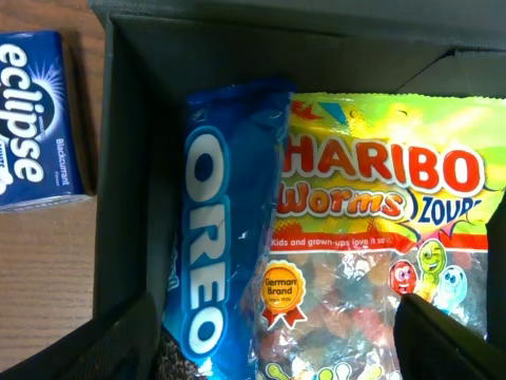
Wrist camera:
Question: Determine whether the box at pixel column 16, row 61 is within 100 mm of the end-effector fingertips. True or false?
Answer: False

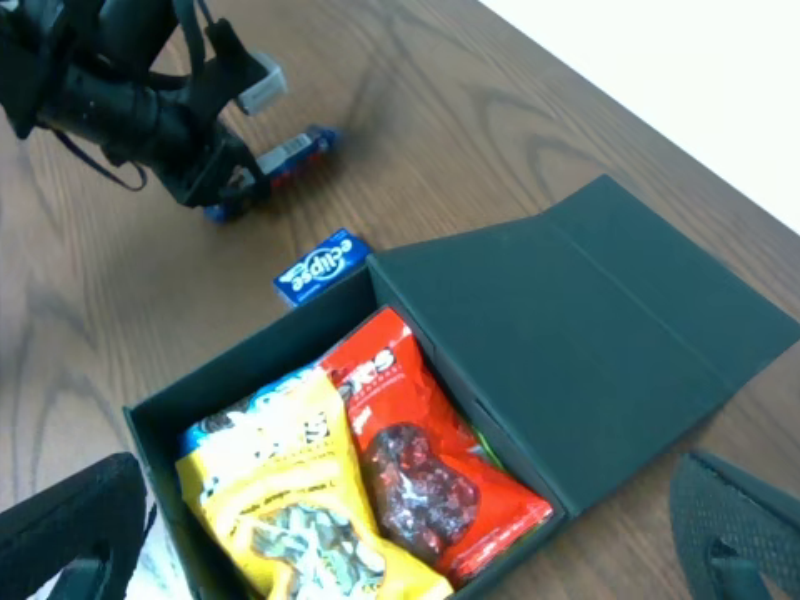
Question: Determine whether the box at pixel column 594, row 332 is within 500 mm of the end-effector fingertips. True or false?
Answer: True

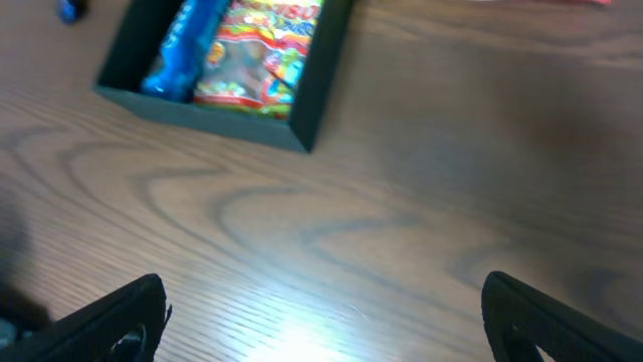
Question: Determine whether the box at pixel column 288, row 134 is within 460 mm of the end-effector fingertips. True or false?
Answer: True

